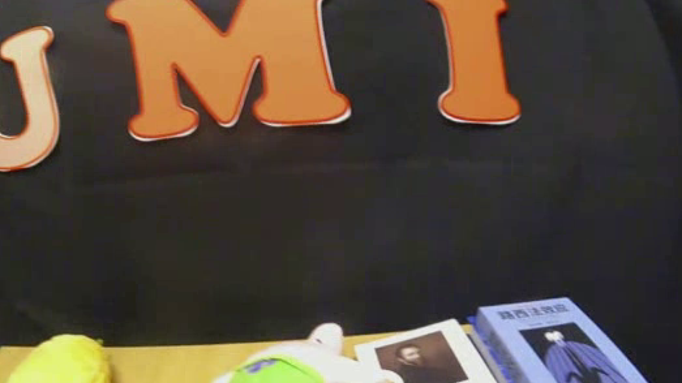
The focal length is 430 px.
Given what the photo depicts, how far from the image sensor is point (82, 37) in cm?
59.2

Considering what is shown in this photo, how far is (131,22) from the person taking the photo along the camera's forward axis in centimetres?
60.1

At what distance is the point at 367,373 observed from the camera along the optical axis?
1.376ft

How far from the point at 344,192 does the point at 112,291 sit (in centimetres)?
46.4

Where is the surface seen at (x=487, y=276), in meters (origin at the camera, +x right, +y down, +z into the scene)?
(0.281, 0.163, 0.762)

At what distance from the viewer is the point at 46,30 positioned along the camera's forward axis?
57.7 cm

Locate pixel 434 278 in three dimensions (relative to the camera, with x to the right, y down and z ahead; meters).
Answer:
(0.174, 0.167, 0.749)

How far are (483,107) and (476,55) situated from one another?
0.342 feet

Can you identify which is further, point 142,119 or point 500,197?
point 500,197

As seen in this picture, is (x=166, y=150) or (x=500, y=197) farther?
(x=500, y=197)

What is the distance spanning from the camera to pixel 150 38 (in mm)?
611

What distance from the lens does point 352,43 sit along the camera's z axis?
25.91 inches

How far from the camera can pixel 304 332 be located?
2.412ft

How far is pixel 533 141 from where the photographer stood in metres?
0.726

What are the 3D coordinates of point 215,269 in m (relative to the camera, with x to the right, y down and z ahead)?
(-0.212, 0.150, 0.694)

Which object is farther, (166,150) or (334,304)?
(334,304)

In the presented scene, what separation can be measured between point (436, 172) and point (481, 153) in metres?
0.096

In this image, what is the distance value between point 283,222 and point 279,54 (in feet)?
1.028

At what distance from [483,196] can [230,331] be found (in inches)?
21.14

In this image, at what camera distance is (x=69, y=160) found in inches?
24.66

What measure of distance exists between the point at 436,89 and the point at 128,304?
0.699 meters
